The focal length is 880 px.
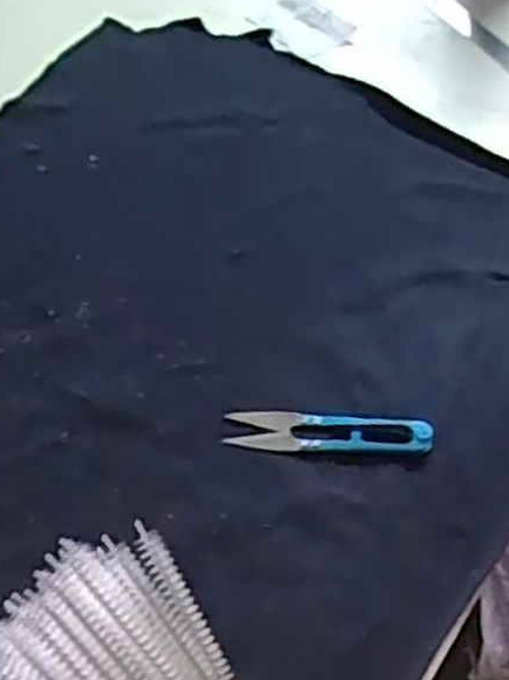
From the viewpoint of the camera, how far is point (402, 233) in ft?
2.101

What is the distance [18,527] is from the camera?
1.573 feet

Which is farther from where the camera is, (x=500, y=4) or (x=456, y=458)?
(x=500, y=4)

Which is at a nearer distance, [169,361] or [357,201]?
[169,361]

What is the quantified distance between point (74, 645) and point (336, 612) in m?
0.177

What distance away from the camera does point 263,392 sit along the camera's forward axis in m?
0.539

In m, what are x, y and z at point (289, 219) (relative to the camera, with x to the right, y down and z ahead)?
(0.026, -0.085, 0.643)

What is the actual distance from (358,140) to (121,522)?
39.2 cm

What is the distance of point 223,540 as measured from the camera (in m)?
0.475

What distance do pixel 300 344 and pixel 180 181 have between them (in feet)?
0.592

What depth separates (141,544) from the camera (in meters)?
0.330

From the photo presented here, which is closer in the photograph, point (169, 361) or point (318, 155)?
point (169, 361)

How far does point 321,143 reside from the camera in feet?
2.321

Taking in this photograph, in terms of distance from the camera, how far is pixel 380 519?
48.5 centimetres

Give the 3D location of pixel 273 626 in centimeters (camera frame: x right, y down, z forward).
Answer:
(1.0, 14.6, 43.9)

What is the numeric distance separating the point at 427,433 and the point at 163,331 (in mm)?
182

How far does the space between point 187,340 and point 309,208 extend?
0.152m

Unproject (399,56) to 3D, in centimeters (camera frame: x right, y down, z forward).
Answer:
(13.2, -25.1, 81.5)

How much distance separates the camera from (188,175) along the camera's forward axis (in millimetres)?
682

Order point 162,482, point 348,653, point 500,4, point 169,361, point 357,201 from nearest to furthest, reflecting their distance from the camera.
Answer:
point 348,653, point 162,482, point 169,361, point 357,201, point 500,4

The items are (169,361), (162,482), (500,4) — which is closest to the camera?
(162,482)

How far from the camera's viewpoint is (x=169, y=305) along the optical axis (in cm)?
58.9

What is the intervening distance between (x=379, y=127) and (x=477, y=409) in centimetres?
29.9
